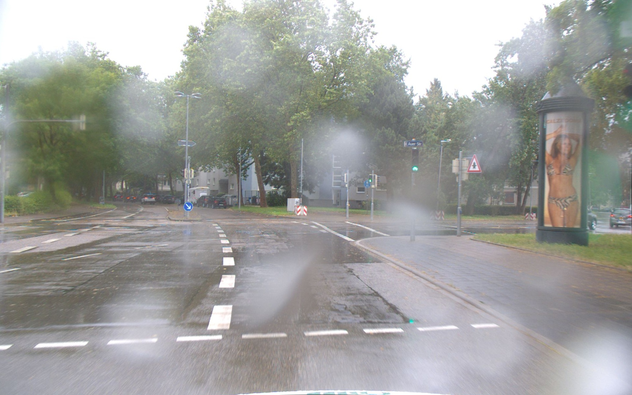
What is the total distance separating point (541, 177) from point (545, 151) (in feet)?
2.59

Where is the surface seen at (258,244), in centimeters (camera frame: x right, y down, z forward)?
(-195, 150, 1662)

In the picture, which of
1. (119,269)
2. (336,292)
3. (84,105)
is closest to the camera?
(336,292)

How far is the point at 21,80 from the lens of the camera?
137ft

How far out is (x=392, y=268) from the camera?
11.5 meters

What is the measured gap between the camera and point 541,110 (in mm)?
16818

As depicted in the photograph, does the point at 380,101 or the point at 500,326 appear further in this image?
the point at 380,101

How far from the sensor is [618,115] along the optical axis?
2212 centimetres

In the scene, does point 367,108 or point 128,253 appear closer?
point 128,253

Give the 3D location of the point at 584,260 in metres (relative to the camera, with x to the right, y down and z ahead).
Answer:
(6.11, 1.46, 12.33)

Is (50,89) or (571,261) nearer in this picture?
(571,261)

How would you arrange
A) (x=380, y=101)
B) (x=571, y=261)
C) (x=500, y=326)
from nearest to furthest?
(x=500, y=326) → (x=571, y=261) → (x=380, y=101)

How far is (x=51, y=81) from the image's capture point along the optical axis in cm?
4772

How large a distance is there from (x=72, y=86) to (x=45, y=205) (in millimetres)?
10056

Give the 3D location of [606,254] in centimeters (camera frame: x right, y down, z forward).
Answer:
(647, 131, 1205)

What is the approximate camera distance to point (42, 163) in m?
42.4

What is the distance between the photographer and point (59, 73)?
142 feet

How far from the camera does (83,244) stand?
676 inches

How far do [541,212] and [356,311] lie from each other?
1160 cm

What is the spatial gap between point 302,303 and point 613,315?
13.6ft

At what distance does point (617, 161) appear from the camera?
20.1 m

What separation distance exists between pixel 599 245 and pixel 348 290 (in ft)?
31.6

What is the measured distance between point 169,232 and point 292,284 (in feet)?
89.8
